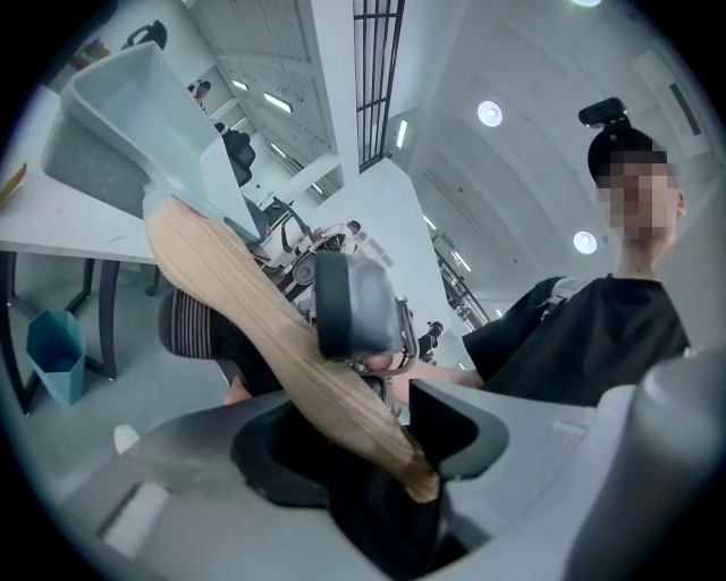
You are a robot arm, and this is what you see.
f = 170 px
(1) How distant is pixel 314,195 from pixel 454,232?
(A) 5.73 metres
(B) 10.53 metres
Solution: (A) 5.73 metres
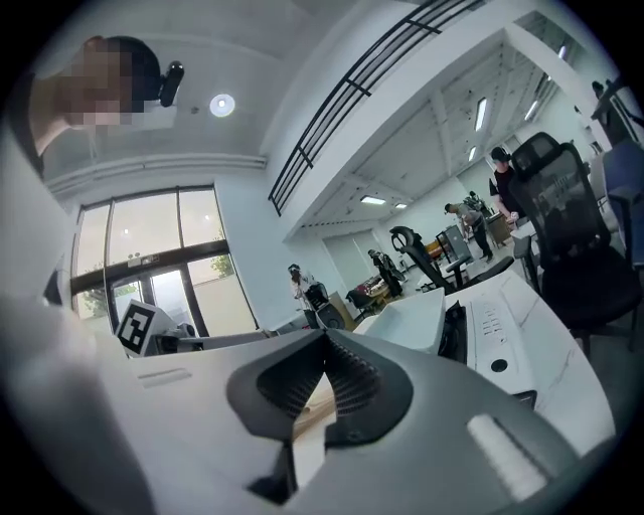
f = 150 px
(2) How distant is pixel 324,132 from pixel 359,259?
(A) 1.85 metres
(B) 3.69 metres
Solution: (B) 3.69 metres
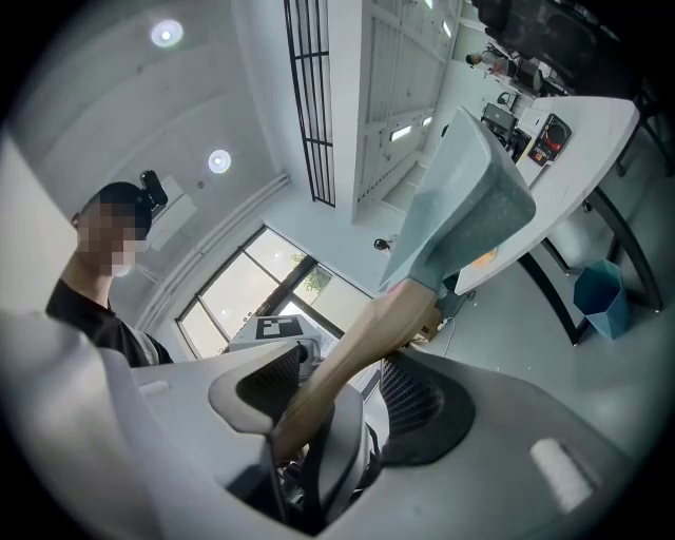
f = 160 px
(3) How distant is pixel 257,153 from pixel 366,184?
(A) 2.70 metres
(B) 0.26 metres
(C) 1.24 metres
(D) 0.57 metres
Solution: (A) 2.70 metres
